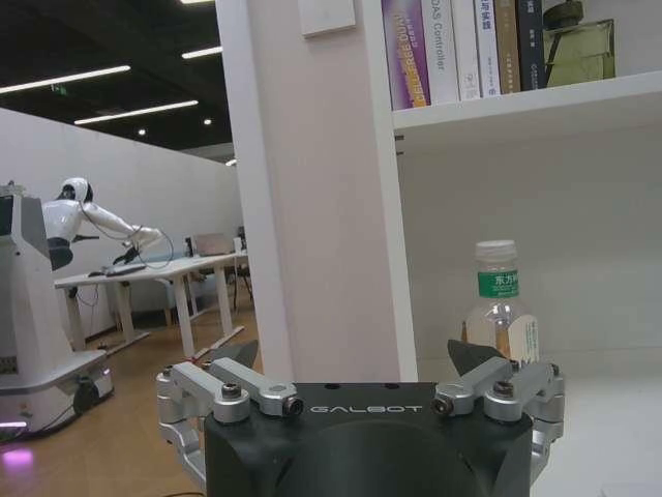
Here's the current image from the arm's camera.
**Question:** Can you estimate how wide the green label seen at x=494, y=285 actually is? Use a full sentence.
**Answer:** The green label seen at x=494, y=285 has a width of 26 millimetres.

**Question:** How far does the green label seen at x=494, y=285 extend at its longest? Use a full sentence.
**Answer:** The true length of the green label seen at x=494, y=285, not its pixel size, is 38 millimetres.

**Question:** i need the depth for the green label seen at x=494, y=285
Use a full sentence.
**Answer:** Seen from the camera, the green label seen at x=494, y=285 lies at a depth of 419 millimetres.

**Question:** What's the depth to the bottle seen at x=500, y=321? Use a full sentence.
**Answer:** The z-distance from the camera to the bottle seen at x=500, y=321 is 414 millimetres.

